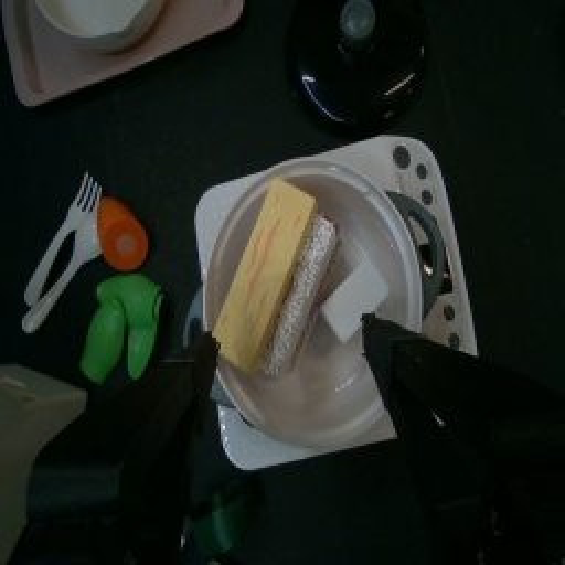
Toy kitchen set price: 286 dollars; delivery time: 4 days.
Query: Looking at this photo, what's the depth of point (484, 184)?
Result: Roughly 11.9 inches.
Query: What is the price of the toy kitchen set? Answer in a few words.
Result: 286 dollars
Query: Report the depth value at the yellow block at (270, 270).
Result: Roughly 8.1 inches.
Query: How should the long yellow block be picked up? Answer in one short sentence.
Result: Grip it across its narrow sides and lift it straight up, clear of the rim.
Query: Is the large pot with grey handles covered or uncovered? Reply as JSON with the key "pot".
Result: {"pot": "uncovered"}
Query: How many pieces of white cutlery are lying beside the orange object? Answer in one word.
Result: Two
